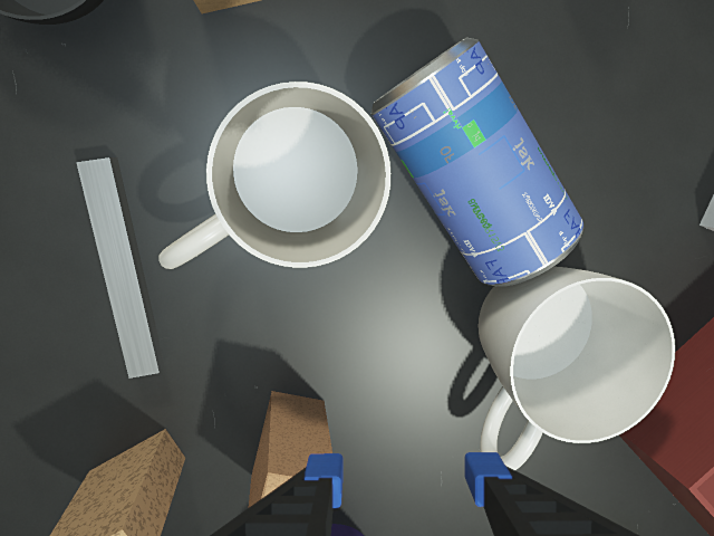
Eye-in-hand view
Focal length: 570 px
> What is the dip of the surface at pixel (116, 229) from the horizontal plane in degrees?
0
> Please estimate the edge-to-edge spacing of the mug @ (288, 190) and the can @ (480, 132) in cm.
1.1
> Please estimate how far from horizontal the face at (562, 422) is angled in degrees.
86
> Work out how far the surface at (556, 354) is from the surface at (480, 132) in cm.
17.1
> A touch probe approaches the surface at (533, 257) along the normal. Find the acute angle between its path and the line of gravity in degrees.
15
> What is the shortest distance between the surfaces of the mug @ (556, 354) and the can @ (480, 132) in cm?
0.7
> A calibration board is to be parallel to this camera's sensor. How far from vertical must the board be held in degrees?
77
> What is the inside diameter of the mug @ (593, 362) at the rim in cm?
8.9
